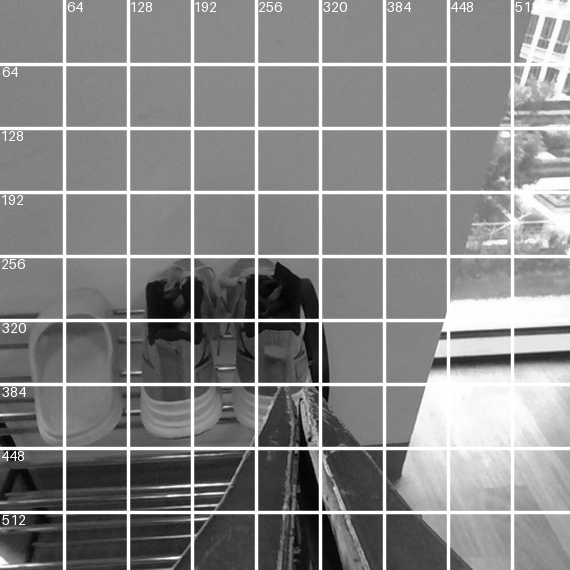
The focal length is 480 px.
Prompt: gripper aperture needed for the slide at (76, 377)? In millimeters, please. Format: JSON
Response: {"result_mm": 92}

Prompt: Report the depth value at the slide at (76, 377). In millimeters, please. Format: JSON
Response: {"result_mm": 505}

